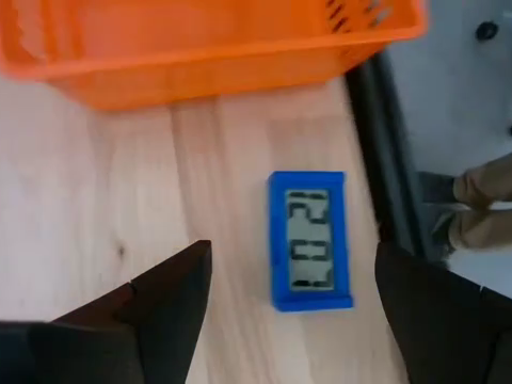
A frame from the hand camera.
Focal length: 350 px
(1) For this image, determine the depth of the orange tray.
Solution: About 122mm
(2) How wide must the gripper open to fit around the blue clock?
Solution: About 37mm
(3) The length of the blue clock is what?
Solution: About 65mm
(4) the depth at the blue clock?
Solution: About 164mm
